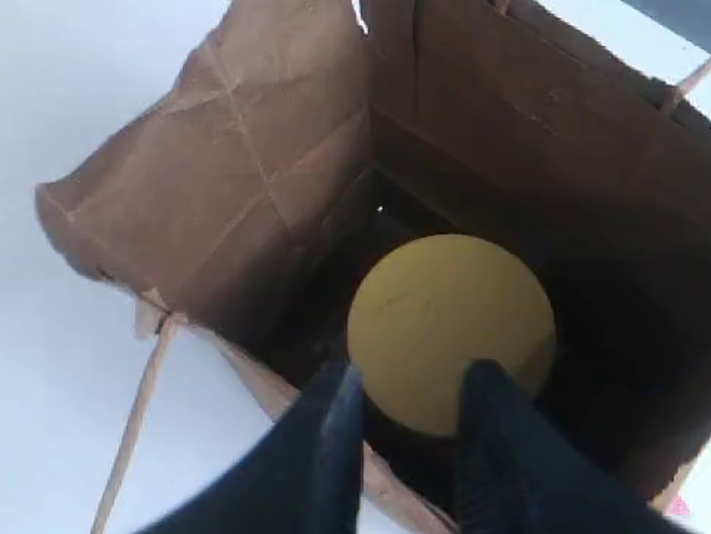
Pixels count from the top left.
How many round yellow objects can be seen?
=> Just one.
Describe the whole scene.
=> An open brown paper bag is seen from above against a pale white surface. A round, flat-looking yellow object is inside it, and two blurry dark gripper fingers reach in from the bottom of the picture.
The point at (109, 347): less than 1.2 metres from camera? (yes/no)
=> Yes.
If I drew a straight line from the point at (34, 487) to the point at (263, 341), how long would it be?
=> About 0.167 metres.
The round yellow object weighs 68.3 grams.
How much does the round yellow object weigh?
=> The round yellow object weighs 68.3 grams.
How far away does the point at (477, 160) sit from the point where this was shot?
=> About 0.363 metres.
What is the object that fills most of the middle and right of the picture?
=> It is an open brown paper bag with twisted cord handles.
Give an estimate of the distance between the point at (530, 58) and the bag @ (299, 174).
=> About 0.138 metres.
